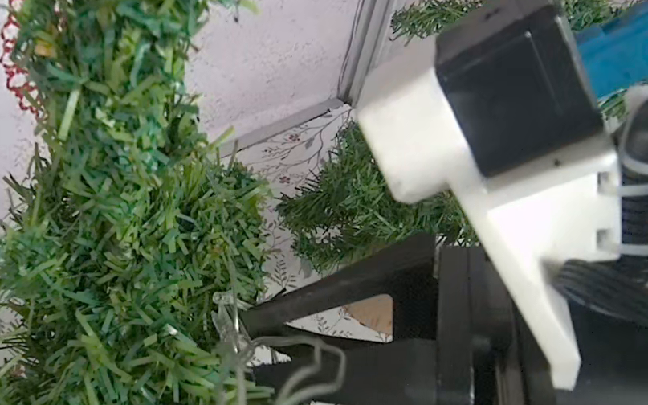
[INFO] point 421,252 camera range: 20.3 cm
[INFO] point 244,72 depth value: 71.0 cm
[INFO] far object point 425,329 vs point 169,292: point 425,329
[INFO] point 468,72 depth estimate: 13.1 cm
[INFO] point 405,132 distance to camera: 13.9 cm
